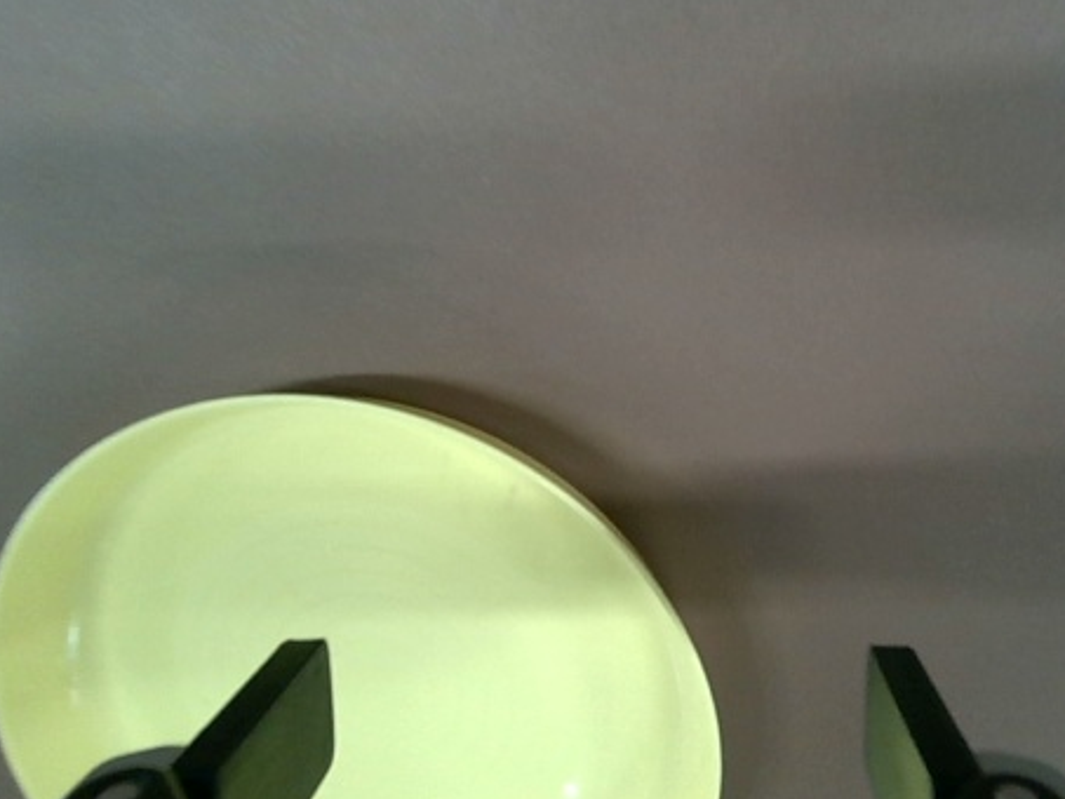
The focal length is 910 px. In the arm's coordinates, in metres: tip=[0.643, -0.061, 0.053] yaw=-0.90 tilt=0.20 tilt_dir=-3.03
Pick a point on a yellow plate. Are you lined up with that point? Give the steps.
Yellow plate: at (530, 750)
Going straight down, the gripper lands at: (635, 561)
Offset right in the image ≈ -0.031 m
Offset up in the image ≈ -0.065 m
Image right, in the arm's axes = (cos(yaw), sin(yaw)) = (cos(-0.90), sin(-0.90)) = (0.622, -0.783)
Image up, in the arm's axes = (-sin(yaw), cos(yaw)) = (0.783, 0.622)
Move = offset right * image right + offset up * image up = -0.031 * (0.622, -0.783) + (-0.065) * (0.783, 0.622) = (-0.070, -0.016) m
Goal = tip + move = (0.643, -0.061) + (-0.070, -0.016) = (0.573, -0.077) m
Distance to move = sqrt((-0.070)^2 + (-0.016)^2) = 0.072 m
Lined up (within 0.02 m)? 0.072 >= 0.02, so no
